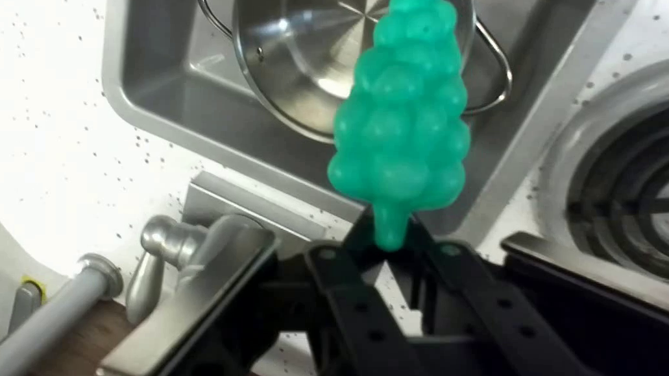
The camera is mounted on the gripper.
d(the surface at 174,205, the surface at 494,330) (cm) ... 29
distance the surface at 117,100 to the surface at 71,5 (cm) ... 7
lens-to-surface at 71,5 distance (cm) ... 30
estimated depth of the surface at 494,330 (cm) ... 9
